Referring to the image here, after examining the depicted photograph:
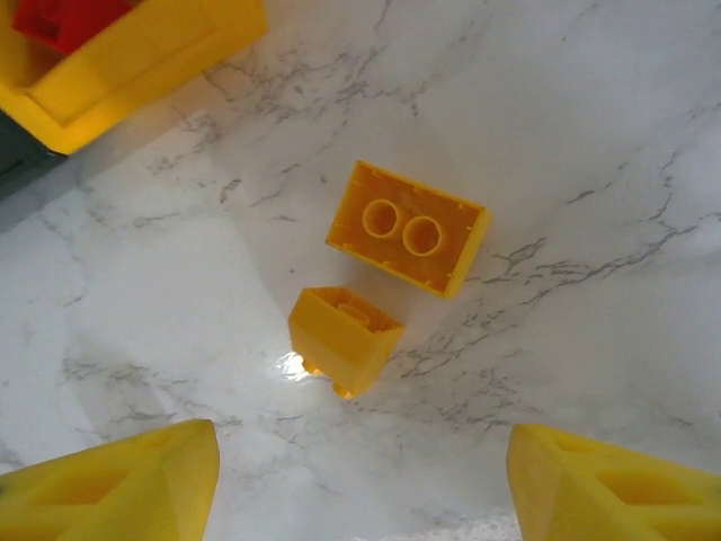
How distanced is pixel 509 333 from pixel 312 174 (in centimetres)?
10.1

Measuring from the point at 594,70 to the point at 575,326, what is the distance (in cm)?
8.5

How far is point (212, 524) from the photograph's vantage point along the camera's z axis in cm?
20.7

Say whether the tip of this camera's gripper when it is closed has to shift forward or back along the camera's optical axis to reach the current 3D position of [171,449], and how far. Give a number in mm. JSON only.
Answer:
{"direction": "back", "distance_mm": 17}

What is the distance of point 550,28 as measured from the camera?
15.0cm

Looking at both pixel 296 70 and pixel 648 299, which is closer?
pixel 648 299

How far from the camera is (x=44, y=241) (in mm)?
256

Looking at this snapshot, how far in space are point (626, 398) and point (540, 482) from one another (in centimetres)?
8.3

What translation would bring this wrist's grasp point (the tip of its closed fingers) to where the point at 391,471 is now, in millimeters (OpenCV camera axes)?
(12, 41, 79)

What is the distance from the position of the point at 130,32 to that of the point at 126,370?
159 mm

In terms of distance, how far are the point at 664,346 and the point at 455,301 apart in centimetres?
6.6

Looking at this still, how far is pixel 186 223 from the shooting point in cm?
21.4

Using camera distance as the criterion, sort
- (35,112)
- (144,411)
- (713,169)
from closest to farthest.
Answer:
(713,169)
(35,112)
(144,411)

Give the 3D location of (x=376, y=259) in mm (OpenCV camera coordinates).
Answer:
(6, -5, 156)

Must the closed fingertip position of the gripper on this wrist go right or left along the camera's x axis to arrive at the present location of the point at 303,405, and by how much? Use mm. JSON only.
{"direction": "left", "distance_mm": 25}

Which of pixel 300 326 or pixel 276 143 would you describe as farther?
pixel 276 143

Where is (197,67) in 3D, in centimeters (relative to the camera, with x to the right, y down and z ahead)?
(-6.5, -8.3, 17.6)

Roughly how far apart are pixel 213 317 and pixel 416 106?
0.129m

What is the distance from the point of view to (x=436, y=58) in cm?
16.6

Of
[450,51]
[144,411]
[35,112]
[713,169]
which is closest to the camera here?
[713,169]

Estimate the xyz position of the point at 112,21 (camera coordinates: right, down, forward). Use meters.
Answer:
(-0.119, -0.121, 0.210)

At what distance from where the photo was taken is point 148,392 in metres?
0.224

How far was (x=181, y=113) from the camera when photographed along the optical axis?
0.706 ft

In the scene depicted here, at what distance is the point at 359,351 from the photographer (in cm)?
14.6

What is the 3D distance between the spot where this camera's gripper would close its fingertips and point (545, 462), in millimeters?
36

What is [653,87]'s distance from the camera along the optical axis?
0.455ft

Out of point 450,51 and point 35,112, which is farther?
point 35,112
